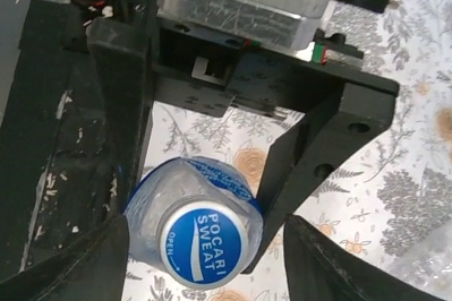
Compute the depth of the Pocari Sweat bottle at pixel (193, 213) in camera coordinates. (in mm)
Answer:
I'd say 145 millimetres.
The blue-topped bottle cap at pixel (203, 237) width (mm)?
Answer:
roughly 29 millimetres
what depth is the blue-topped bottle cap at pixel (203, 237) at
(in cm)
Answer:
14.5 centimetres or so.
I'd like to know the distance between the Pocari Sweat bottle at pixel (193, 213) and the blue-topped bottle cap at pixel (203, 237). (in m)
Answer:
About 0.008 metres apart.
